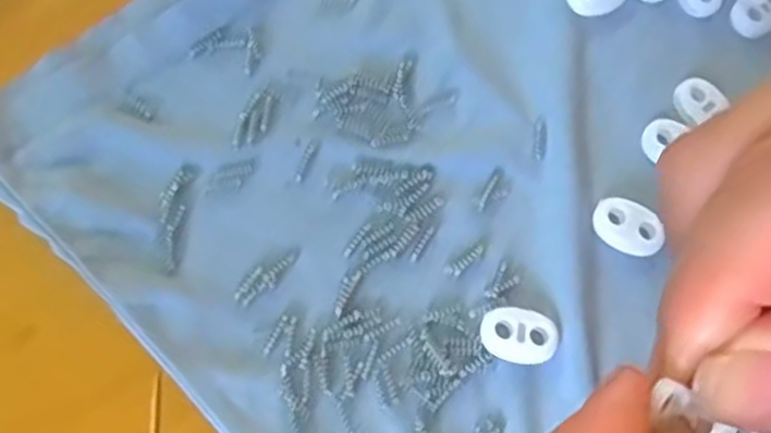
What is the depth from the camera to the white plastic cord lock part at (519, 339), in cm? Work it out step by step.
Opposite edges: (479, 334), (559, 334)
Real size across the view ≈ 2.3 cm
Apparent size = 559 - 479 = 80 px
Focal length ≈ 810 px
Depth = focal length · real size / apparent size = 810 · 2.3 / 80 = 23.3 cm
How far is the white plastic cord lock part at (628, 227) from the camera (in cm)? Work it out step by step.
Opposite edges: (593, 227), (664, 227)
Real size across the view ≈ 2.1 cm
Apparent size = 664 - 593 = 71 px
Depth = focal length · real size / apparent size = 810 · 2.1 / 71 = 24.0 cm
